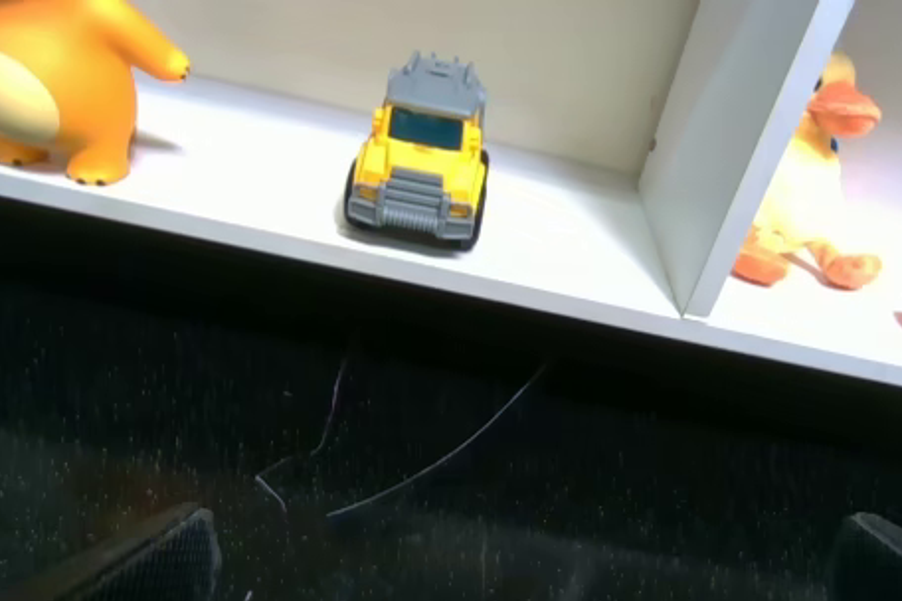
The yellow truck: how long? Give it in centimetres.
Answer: Around 8.1 cm
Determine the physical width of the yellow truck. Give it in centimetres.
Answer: Around 5.2 cm
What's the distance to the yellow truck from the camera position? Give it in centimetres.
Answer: Around 27.3 cm
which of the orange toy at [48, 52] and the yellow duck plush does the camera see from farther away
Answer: The yellow duck plush
